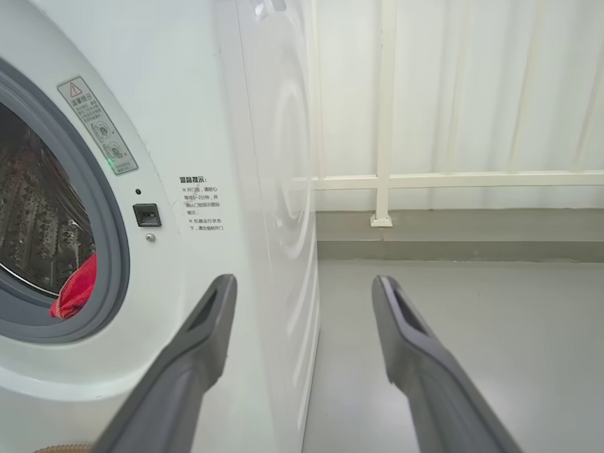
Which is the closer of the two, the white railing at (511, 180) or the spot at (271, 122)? The spot at (271, 122).
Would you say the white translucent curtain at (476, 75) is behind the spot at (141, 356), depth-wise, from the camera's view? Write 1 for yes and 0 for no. 1
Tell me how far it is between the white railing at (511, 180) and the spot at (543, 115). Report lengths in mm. 204 mm.
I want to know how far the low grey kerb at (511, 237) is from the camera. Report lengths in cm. 101.2 cm.
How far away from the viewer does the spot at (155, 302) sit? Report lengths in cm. 34.1 cm.
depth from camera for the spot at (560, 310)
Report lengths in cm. 80.8 cm.
